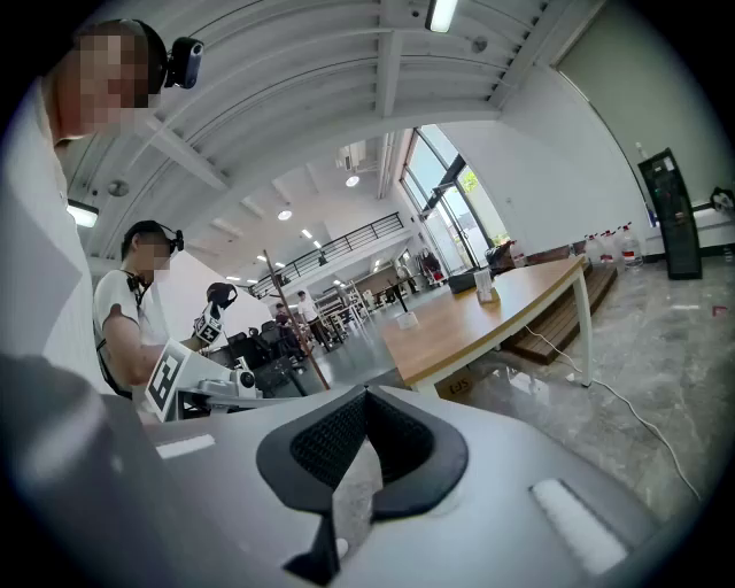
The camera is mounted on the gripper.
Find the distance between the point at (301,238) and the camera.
650 cm

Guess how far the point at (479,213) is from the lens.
367 cm

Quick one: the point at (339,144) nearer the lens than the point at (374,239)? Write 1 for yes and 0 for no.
1

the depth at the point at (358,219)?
674 cm

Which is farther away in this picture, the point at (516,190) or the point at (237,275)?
The point at (237,275)

